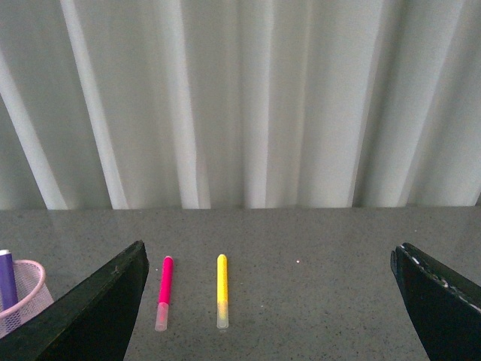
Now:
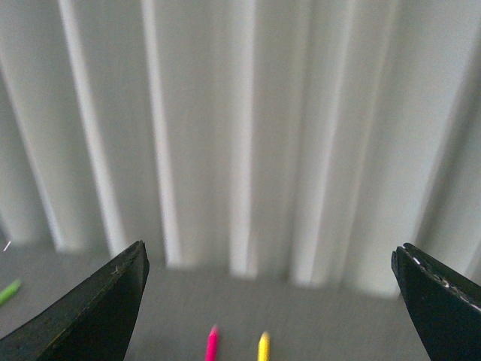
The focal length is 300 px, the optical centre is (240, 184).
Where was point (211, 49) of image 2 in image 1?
out of view
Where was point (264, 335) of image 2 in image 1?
[222, 255]
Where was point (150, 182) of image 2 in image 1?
[80, 117]
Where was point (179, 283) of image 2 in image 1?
[126, 223]
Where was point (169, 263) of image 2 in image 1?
[114, 207]
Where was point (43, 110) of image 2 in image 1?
out of view
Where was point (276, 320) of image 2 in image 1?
[233, 241]
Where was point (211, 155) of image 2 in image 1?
[144, 74]
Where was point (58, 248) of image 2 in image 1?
out of view
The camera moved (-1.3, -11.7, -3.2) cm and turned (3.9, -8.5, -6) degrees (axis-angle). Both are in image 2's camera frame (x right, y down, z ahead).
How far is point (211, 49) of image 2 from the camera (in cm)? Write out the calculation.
Same point in image 1: out of view, so can't triangulate
Depth: about 49.0 cm
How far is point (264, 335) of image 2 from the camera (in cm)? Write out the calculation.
Same point in image 1: (222, 255)
Lens distortion: small
Without the rotation = (222, 255) rotated by (-3.9, 8.5, 6) degrees = (258, 277)
Shift in y = 277 - 335 = -58 px
Pixels from centre = 277 - 184 = 93 px
Depth = (focal length * move down - pixels from centre * move ahead) / shift = (300 * (-11.7) - 93 * (-3.2)) / (-58) = (-3510 - (-297.6)) / (-58) = -3212.4 / (-58) = 55.4 cm
